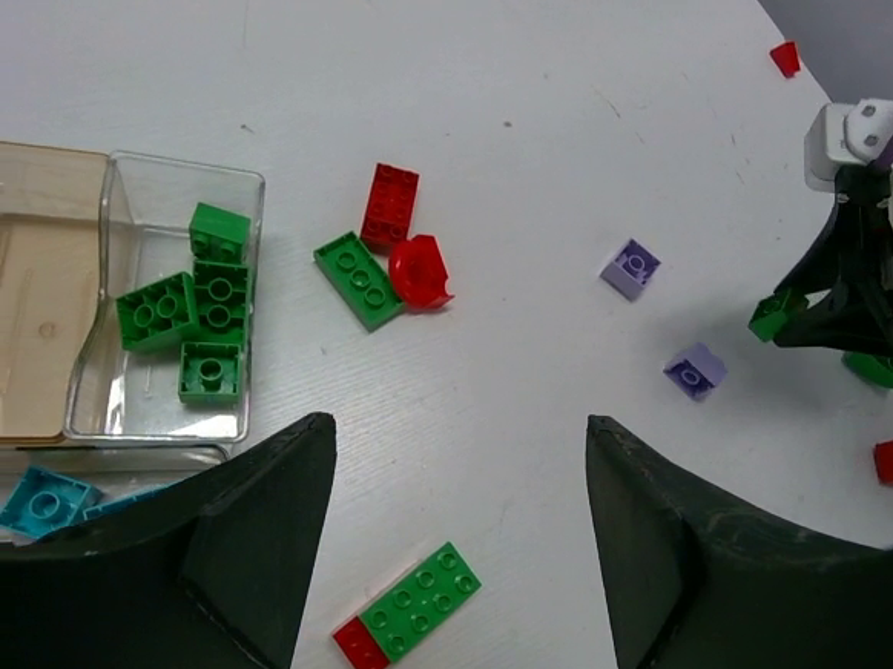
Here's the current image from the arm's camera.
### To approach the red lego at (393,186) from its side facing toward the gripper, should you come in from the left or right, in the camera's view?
Right

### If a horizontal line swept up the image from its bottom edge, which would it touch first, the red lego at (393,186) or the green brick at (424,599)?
The green brick

